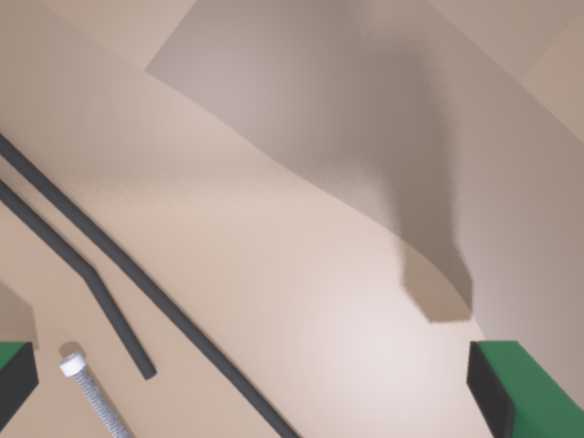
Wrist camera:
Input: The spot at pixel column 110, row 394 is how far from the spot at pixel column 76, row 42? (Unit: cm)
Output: 7.2 centimeters.
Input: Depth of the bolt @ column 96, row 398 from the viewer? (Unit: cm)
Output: 11.1 centimeters.
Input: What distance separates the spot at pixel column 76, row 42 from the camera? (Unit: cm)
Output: 10.0 centimeters.
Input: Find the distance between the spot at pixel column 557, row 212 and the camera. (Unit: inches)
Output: 4.4 inches.
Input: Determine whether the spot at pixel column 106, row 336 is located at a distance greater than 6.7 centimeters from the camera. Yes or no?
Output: Yes.
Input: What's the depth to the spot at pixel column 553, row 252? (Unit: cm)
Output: 11.4 centimeters.
